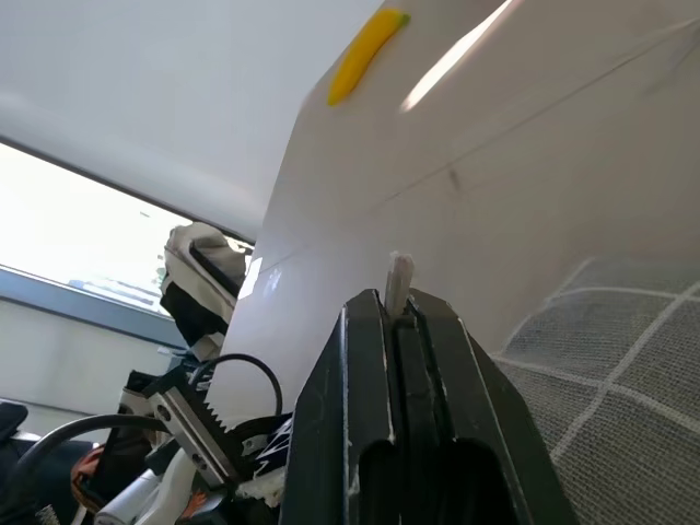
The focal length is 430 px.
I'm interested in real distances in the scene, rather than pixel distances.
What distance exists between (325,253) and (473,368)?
0.394 metres

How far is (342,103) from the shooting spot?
2.005ft

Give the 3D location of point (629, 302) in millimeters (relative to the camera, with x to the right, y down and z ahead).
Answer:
(95, 13, 142)

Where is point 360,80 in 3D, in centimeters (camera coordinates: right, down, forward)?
(2.2, -24.5, 57.6)

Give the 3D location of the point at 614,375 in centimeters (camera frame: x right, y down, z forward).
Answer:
(8.3, 3.5, 13.0)

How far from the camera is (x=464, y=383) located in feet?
0.209

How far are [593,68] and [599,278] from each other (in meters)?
0.132

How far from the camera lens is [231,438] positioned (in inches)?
6.63

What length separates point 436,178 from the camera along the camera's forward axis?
320 mm

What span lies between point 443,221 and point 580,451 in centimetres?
18.7

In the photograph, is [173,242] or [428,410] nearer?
[428,410]

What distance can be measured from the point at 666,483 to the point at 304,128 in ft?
2.373

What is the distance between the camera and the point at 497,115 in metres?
0.283

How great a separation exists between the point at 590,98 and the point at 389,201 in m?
0.178

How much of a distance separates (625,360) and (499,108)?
0.203m

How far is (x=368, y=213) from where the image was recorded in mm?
401

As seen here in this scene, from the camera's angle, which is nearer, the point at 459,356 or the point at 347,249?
the point at 459,356

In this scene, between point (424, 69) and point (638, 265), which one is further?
point (424, 69)

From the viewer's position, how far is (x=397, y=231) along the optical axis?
1.120ft

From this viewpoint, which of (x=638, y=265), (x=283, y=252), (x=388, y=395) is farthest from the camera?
(x=283, y=252)

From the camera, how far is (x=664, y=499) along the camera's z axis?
104 mm

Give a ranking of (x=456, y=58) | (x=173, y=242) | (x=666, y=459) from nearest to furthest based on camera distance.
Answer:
(x=666, y=459) → (x=456, y=58) → (x=173, y=242)

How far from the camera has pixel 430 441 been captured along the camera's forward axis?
0.061 m
